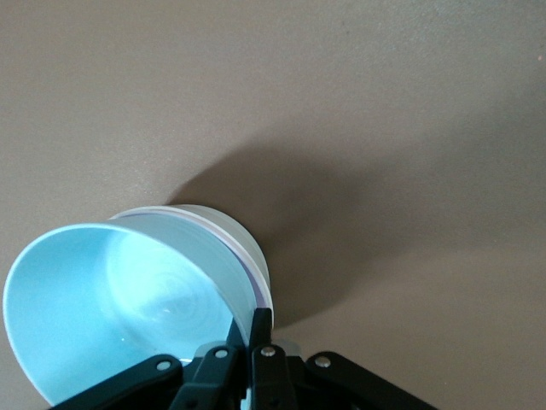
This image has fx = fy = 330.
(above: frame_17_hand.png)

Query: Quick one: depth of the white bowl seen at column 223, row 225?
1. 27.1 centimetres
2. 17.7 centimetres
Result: 2. 17.7 centimetres
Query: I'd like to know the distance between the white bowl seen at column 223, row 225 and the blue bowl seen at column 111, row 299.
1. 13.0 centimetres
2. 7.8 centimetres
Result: 2. 7.8 centimetres
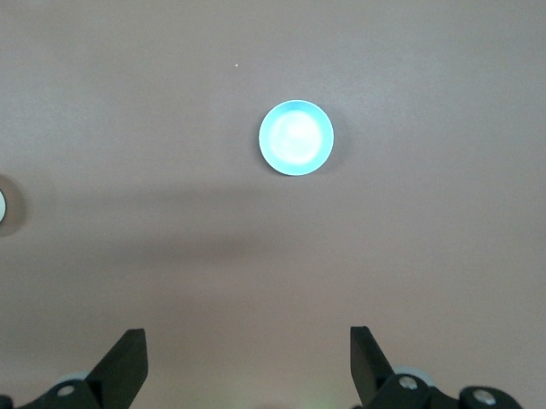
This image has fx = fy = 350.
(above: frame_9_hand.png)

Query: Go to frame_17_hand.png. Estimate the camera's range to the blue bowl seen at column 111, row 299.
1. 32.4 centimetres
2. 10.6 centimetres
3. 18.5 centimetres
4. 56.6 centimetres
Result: 3. 18.5 centimetres
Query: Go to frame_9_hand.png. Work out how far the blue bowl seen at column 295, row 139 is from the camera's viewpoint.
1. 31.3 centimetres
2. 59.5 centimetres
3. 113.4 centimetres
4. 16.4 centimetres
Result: 2. 59.5 centimetres
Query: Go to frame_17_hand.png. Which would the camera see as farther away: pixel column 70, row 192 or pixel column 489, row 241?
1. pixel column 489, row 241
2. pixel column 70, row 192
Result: 2. pixel column 70, row 192
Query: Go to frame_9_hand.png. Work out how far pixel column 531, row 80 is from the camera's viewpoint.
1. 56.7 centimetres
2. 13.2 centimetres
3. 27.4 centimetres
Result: 1. 56.7 centimetres
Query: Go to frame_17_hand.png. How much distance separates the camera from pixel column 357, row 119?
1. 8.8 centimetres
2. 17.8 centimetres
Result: 2. 17.8 centimetres
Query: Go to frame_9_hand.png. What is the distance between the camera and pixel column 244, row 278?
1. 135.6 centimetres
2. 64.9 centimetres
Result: 2. 64.9 centimetres
